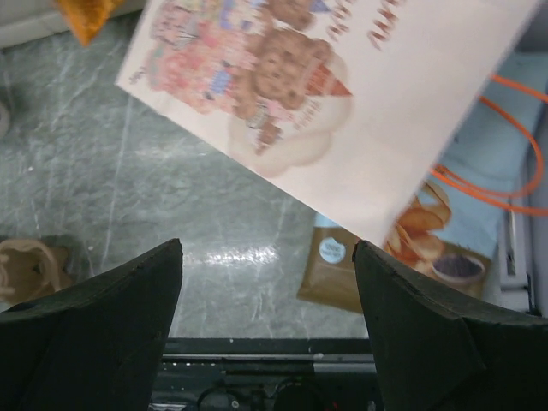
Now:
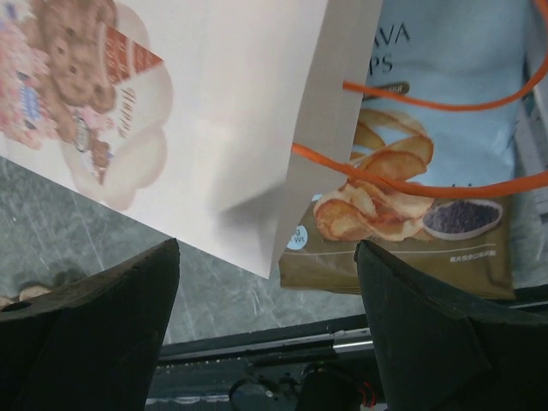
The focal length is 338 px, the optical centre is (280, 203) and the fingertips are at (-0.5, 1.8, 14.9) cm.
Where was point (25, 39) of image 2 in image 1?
[244, 44]
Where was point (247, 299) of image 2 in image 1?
[251, 304]
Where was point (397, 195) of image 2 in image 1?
[418, 241]
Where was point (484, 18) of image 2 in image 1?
[502, 146]
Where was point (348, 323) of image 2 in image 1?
[330, 346]
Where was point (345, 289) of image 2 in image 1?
[354, 307]
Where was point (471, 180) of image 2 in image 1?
[469, 243]
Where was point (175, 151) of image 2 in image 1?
[337, 149]
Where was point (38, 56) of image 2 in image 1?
[249, 57]
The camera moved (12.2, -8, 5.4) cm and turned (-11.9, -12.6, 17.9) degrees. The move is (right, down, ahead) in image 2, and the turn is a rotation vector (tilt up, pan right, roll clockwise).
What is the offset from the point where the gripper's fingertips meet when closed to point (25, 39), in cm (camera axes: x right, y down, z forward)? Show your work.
Same point in image 1: (244, 44)
Lens distortion: small
Corrected for the turn = (244, 44) rotated by (11.9, 12.6, -17.9) degrees = (254, -38)
Shift in x = 254 - 25 = 229 px
Pixels from centre = 254 - 280 = -26 px
Depth = (focal length · move right - pixels from centre · move ahead) / shift = (338 · 12.2 - (-26) · 5.4) / 229 = (4123.6 - (-140.4)) / 229 = 4264 / 229 = 18.6 cm
Right of the camera ≈ -14.2 cm
Down from the camera ≈ -9.1 cm
Offset = (right, down, depth) - fingertips = (-14.2, -9.1, 18.6) - (-0.5, 1.8, 14.9) = (-13.7, -10.9, 3.7) cm
Between the fingers? no
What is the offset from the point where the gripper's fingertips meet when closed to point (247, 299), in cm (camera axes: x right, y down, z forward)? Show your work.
Same point in image 1: (251, 304)
Lens distortion: small
Corrected for the turn = (251, 304) rotated by (11.9, 12.6, -17.9) degrees = (345, 225)
Shift in x = 345 - 247 = 98 px
Pixels from centre = 345 - 280 = 65 px
Depth = (focal length · move right - pixels from centre · move ahead) / shift = (338 · 12.2 - 65 · 5.4) / 98 = (4123.6 - 351) / 98 = 3772.6 / 98 = 38.5 cm
Right of the camera = (x - centre x) · depth / focal length = (247 - 280) · 38.5 / 338 = -3.8 cm
Down from the camera = (y - centre y) · depth / focal length = (299 - 203) · 38.5 / 338 = 10.9 cm
Offset = (right, down, depth) - fingertips = (-3.8, 10.9, 38.5) - (-0.5, 1.8, 14.9) = (-3.3, 9.1, 23.6) cm
Between the fingers? no
